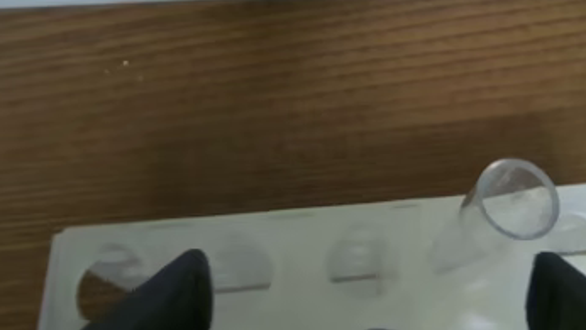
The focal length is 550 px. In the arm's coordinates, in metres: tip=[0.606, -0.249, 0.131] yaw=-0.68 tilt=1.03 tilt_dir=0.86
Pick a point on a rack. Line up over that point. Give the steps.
Rack: at (293, 266)
Spot straight below the gripper: (356, 327)
Error right in the image ~ -0.017 m
Error up in the image ~ 0.013 m
Image right, in the arm's axes = (cos(yaw), sin(yaw)) = (cos(-0.68), sin(-0.68)) = (0.778, -0.629)
Image up, in the arm's axes = (-sin(yaw), cos(yaw)) = (0.629, 0.778)
Move = error right * image right + error up * image up = -0.017 * (0.778, -0.629) + 0.013 * (0.629, 0.778) = (-0.005, 0.021) m
Goal = tip + move = (0.606, -0.249) + (-0.005, 0.021) = (0.601, -0.228) m
Distance to move = sqrt((-0.005)**2 + 0.021**2) = 0.022 m
Lined up already (within 0.02 m)? 0.022 >= 0.02, so no
